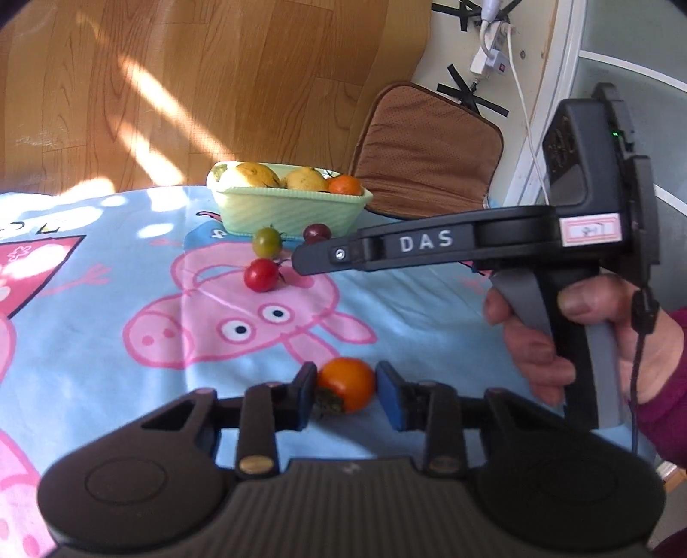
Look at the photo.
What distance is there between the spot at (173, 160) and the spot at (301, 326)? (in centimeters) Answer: 39.4
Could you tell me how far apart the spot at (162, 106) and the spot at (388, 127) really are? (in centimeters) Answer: 38.4
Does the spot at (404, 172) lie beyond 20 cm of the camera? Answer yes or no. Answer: yes
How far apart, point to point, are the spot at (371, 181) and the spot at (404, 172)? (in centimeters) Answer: 7.4
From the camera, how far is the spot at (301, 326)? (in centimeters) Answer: 20.9
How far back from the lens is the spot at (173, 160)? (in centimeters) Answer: 41.4
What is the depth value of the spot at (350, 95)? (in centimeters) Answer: 46.4
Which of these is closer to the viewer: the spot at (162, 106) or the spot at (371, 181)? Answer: spot at (162, 106)
